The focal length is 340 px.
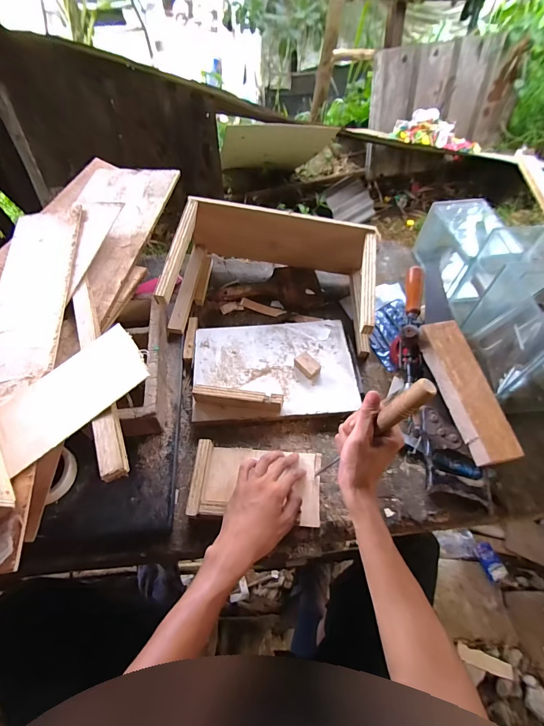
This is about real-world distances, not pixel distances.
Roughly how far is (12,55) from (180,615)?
237.2 cm

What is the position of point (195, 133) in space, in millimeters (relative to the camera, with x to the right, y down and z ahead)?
(-433, -1294, 1913)

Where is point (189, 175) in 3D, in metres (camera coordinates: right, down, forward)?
(-0.513, -1.175, 2.120)

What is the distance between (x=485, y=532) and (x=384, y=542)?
1.109 meters

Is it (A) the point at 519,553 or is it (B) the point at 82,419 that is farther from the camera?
(A) the point at 519,553

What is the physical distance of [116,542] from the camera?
45.9 cm

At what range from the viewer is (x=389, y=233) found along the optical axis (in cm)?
237.5

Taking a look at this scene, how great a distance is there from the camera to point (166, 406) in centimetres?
55.8

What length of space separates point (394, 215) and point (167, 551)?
2657 mm

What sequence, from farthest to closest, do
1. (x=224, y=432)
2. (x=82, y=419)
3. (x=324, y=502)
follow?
(x=224, y=432) → (x=324, y=502) → (x=82, y=419)

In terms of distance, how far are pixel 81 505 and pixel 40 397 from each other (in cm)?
16.0

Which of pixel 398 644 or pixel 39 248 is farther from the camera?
pixel 39 248

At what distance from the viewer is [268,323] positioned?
0.689 m

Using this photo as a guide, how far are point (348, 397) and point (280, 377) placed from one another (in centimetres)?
12.0

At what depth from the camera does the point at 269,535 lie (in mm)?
415

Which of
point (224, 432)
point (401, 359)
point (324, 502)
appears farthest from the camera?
point (401, 359)

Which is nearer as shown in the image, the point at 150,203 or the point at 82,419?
the point at 82,419

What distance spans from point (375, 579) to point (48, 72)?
96.32 inches

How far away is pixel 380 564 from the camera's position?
378 mm

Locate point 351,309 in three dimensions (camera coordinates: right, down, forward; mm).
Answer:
(166, -112, 706)

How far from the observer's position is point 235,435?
559mm

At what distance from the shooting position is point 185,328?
2.130ft

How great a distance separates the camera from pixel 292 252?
0.727m
